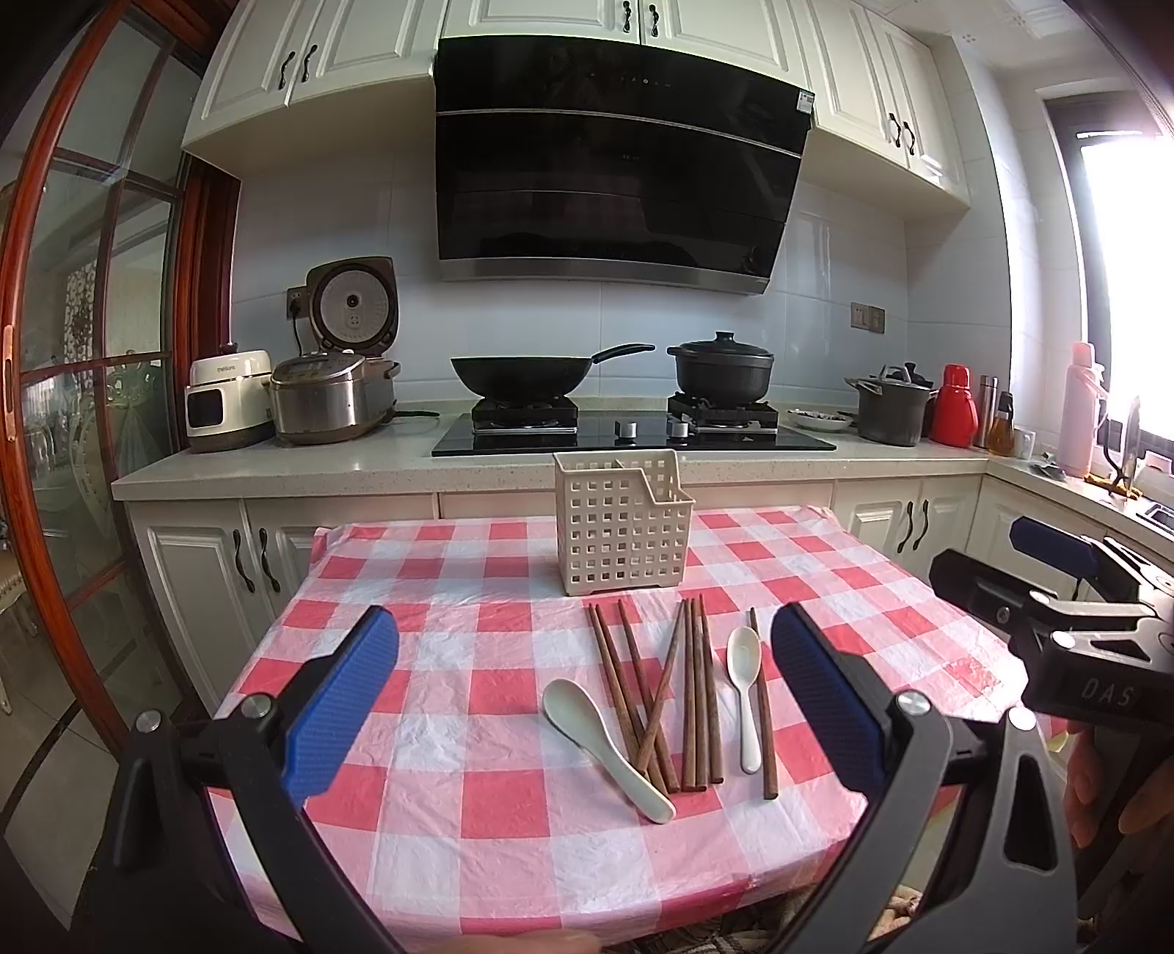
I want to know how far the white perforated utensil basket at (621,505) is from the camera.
48.0 centimetres
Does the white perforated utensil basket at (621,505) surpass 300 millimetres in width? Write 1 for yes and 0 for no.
0
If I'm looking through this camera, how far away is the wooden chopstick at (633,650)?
40.2 centimetres
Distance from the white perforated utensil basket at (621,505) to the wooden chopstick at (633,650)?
15.4 centimetres
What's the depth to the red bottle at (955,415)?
97.6 centimetres
